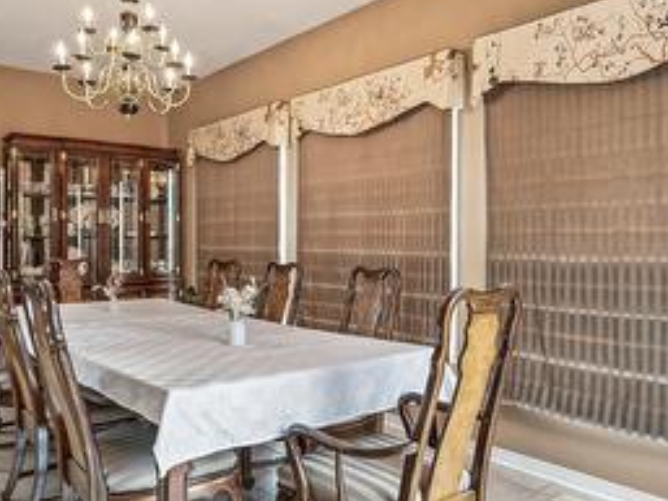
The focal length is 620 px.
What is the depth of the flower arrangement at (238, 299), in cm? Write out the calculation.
Edge pixels: (216, 298), (258, 298)
Real size ≈ 18.4 cm
Size in pixels = 258 - 216 = 42 px
Depth = focal length × real size / size in pixels = 620 × 18.4 / 42 = 271.6 cm
